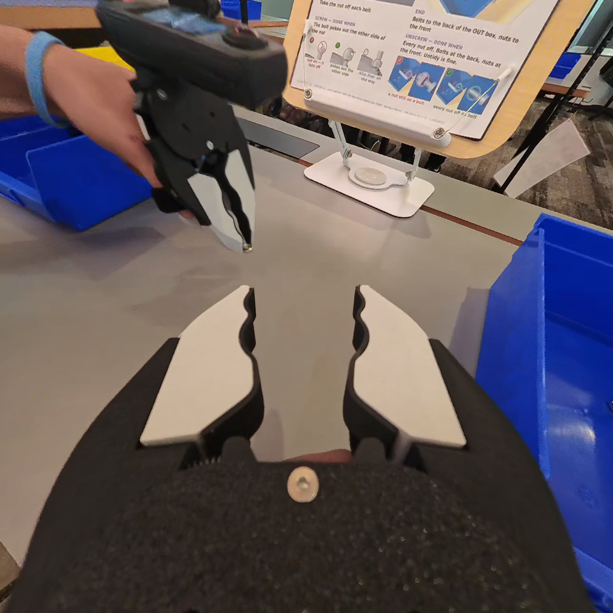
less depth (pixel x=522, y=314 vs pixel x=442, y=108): Pixel x=522, y=314.
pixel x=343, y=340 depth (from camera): 27 centimetres.
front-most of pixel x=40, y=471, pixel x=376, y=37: Pixel x=40, y=471.
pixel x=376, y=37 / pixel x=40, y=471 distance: 56 centimetres.
